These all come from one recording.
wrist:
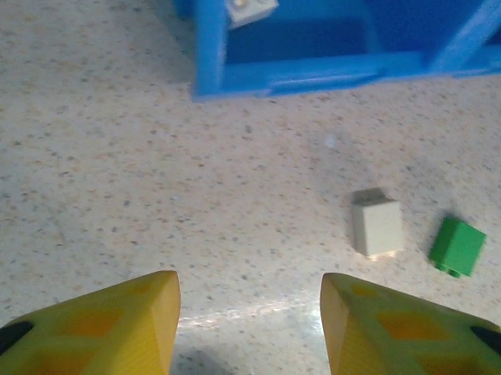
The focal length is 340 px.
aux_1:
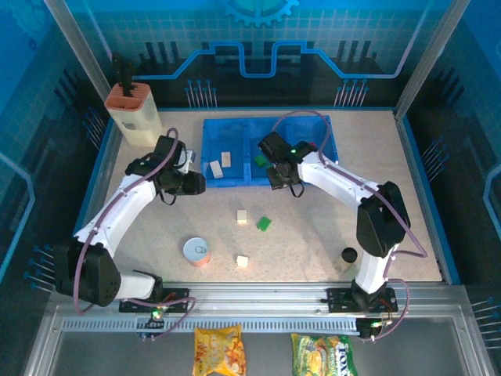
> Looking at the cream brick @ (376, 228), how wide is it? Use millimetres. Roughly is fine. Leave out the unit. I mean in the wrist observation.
35
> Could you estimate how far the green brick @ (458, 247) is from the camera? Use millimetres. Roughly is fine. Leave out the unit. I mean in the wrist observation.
268
